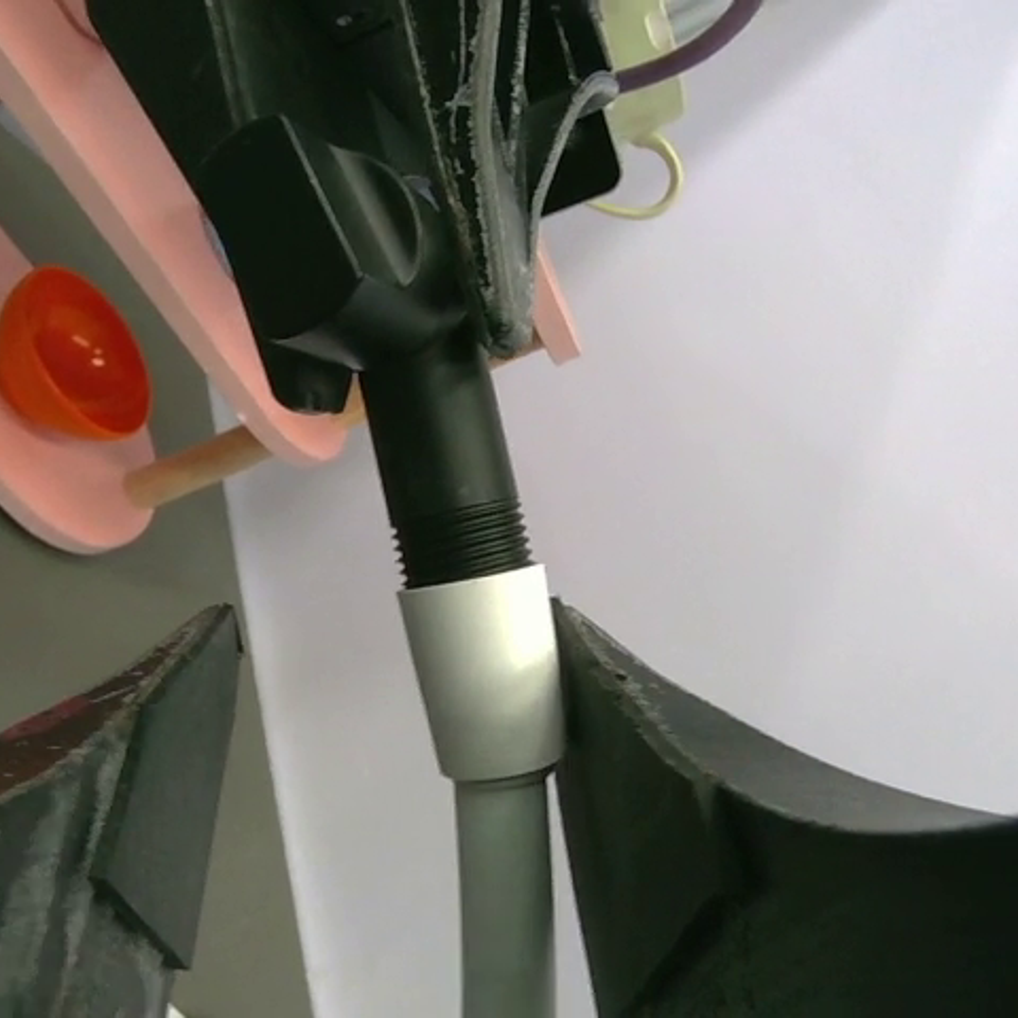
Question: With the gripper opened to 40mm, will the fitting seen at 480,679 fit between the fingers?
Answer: Yep.

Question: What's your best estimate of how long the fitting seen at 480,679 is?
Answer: Looks like 27mm.

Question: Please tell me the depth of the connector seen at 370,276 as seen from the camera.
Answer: It's about 97mm away.

